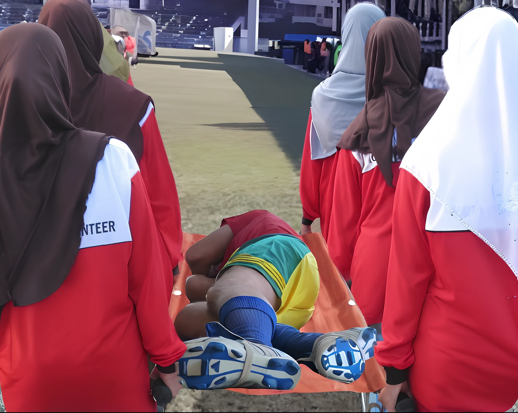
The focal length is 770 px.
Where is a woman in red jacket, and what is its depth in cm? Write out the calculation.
Pixel: (377, 158)
Edge pixels: (367, 322), (402, 19)
Span in the image = √((402 - 367)² + (322 - 19)²) = 305 px
Real span ≈ 81.9 cm
Depth = focal length × real span / span in the image = 770 × 81.9 / 305 = 206.8 cm
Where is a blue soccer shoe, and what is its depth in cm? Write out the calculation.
Pixel: (236, 366)
Edge pixels: (178, 360), (300, 371)
Span in the image = √((300 - 178)² + (371 - 360)²) = 122 px
Real span ≈ 27.7 cm
Depth = focal length × real span / span in the image = 770 × 27.7 / 122 = 174.8 cm
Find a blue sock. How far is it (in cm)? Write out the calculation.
Pixel: (249, 318)
Edge pixels: (222, 306), (274, 330)
Span in the image = √((274 - 222)² + (330 - 306)²) = 57 px
Real span ≈ 14.7 cm
Depth = focal length × real span / span in the image = 770 × 14.7 / 57 = 198.6 cm
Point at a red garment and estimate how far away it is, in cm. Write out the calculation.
Pixel: (161, 195)
Edge pixels: (150, 103), (169, 298)
Span in the image = √((169 - 150)² + (298 - 103)²) = 196 px
Real span ≈ 55.6 cm
Depth = focal length × real span / span in the image = 770 × 55.6 / 196 = 218.4 cm
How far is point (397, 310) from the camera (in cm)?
163.0
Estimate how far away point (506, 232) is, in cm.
155.3
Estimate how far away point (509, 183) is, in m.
1.535
